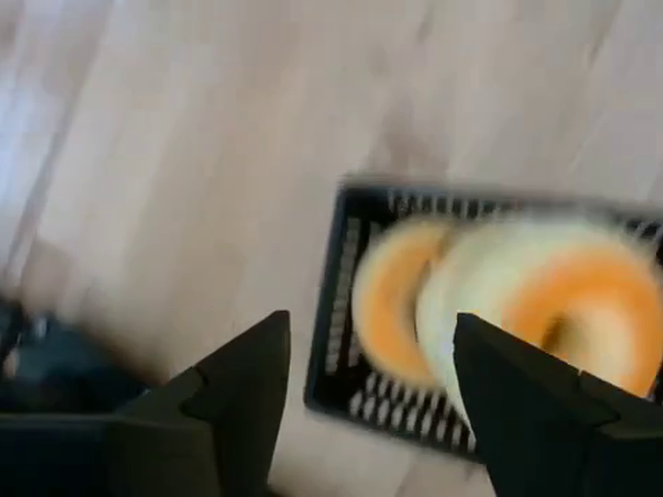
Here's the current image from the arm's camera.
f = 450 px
Input: Which is farther out, pixel <64, 349> or pixel <605, 296>?
Output: pixel <64, 349>
Input: Which is farther out, pixel <224, 44> or pixel <497, 309>?
Output: pixel <224, 44>
Input: Which is farther out, pixel <376, 22> or pixel <543, 409>?
Output: pixel <376, 22>
Input: Compute the depth of pixel <185, 100> in camera coordinates.
Output: 30.8 cm
